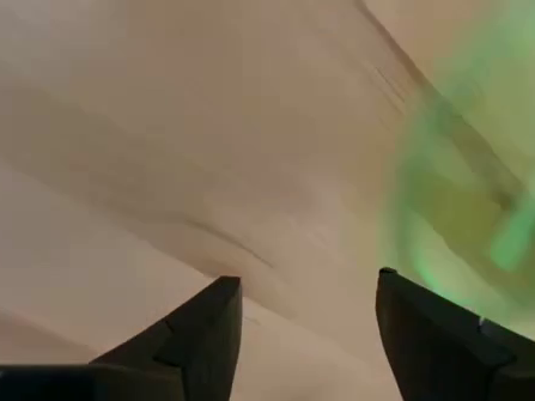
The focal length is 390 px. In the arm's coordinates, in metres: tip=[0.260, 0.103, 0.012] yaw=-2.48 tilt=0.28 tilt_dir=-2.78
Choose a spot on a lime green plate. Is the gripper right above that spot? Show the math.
Lime green plate: pixel (520, 205)
Spot straight below the gripper: (288, 242)
Error right in the picture ~ 0.100 m
Error up in the picture ~ 0.001 m
Picture right, in the arm's axes = (cos(yaw), sin(yaw)) = (cos(-2.48), sin(-2.48)) = (-0.789, -0.614)
Picture up, in the arm's axes = (-sin(yaw), cos(yaw)) = (0.614, -0.789)
Move = error right * picture right + error up * picture up = 0.100 * (-0.789, -0.614) + 0.001 * (0.614, -0.789) = (-0.078, -0.062) m
New position = tip + move = (0.260, 0.103) + (-0.078, -0.062) = (0.182, 0.041) m
Distance to move = sqrt((-0.078)**2 + (-0.062)**2) = 0.100 m
Lined up (within 0.02 m)? 0.100 >= 0.02, so no
